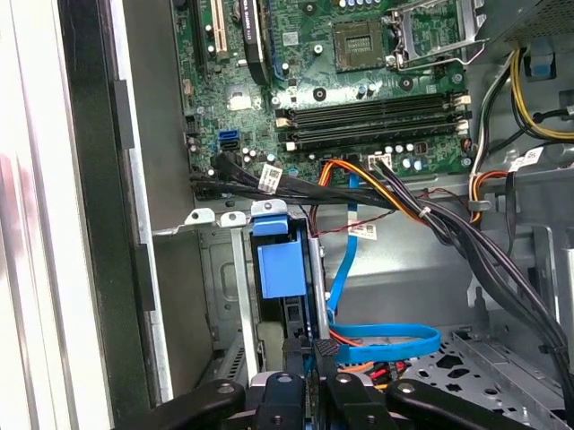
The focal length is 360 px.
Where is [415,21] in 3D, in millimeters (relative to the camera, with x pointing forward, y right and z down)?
(303, 112, -170)

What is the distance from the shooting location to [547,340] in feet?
0.639

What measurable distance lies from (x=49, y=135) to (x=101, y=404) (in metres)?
0.267

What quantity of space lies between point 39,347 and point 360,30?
42.4cm

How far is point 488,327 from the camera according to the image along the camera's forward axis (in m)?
0.320

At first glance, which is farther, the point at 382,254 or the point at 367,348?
the point at 382,254

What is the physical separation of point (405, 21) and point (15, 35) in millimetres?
361

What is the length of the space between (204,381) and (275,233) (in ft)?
0.539

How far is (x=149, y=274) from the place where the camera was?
0.166 metres

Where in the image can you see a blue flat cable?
(385,335)

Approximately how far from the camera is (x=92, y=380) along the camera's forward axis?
1.134ft

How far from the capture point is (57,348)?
0.346 m

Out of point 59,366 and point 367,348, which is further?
point 59,366

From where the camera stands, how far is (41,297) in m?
0.346

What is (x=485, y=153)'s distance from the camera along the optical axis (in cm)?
29.9

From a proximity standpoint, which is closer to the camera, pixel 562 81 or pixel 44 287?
pixel 562 81

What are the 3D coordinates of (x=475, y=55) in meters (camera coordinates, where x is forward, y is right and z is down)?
(0.287, 0.156, -0.134)

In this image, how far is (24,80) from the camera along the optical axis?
33.9 cm
